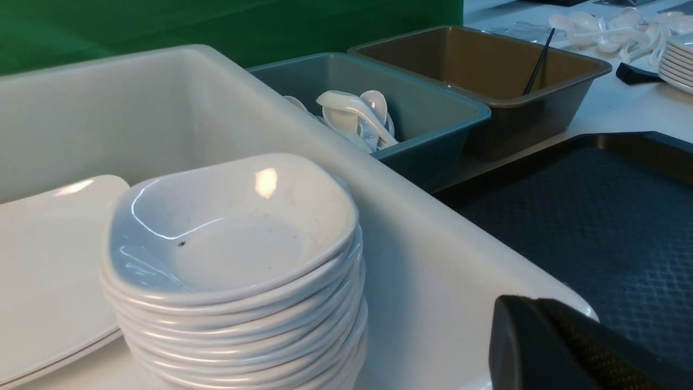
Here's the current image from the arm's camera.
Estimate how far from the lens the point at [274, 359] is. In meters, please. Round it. 0.23
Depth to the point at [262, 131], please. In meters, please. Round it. 0.42
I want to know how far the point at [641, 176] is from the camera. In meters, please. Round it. 0.56
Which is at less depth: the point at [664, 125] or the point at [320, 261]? point at [320, 261]
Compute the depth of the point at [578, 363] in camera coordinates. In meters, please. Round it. 0.09
